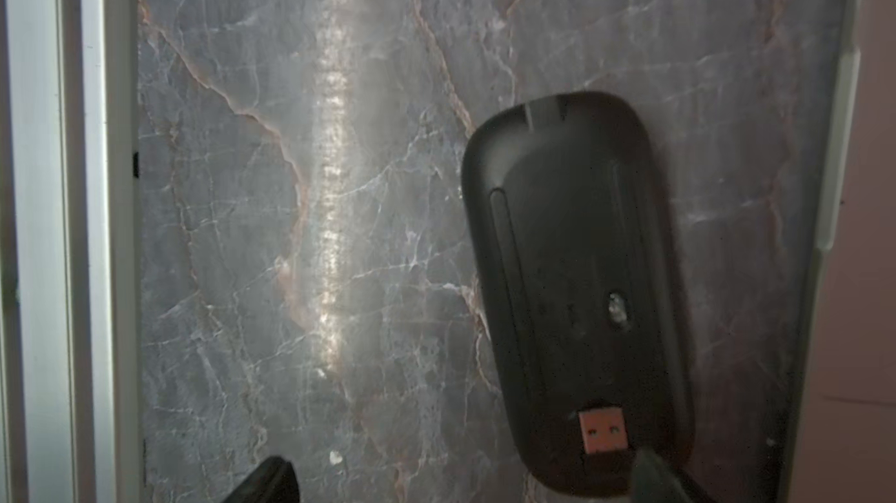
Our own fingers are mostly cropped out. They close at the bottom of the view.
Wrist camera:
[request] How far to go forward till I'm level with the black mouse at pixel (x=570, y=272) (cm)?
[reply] about 4.2 centimetres
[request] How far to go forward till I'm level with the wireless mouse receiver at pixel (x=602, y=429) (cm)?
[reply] about 2.7 centimetres
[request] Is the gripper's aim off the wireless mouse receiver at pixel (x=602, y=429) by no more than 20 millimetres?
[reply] no
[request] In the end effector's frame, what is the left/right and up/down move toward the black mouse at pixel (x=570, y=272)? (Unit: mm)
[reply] right 30 millimetres, up 25 millimetres
